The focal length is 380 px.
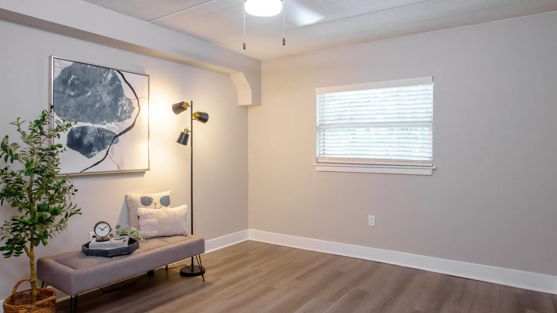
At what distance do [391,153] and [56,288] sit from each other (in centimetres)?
348

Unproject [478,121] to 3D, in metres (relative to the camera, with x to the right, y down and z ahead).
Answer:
(1.94, -0.34, 3.91)

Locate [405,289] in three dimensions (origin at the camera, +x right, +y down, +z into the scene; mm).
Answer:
(1144, 1213, 3557)

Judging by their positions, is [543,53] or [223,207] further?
[223,207]

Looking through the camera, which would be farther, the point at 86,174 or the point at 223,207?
the point at 223,207

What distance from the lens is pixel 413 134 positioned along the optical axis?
4246 millimetres

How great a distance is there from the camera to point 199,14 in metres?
3.42

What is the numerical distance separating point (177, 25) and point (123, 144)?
4.24 feet

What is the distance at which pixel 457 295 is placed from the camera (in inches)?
136

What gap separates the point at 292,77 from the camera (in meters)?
5.04

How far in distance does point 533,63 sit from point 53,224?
14.4 feet

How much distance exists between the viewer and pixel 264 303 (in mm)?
3139

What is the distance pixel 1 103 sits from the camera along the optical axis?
268 cm

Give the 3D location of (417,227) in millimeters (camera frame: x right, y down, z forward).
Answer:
(1479, 769, 4217)

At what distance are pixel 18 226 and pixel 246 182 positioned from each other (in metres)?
3.22

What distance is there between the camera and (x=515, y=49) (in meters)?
3.74

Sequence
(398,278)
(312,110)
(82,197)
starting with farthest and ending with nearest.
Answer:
(312,110), (398,278), (82,197)

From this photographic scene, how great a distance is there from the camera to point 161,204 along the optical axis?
12.2 feet

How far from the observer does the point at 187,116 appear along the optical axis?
4365 millimetres

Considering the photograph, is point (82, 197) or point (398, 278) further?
point (398, 278)

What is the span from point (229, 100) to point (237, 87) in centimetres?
24

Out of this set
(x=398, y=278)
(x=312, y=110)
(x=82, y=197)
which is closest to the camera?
(x=82, y=197)

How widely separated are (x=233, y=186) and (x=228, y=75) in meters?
1.48
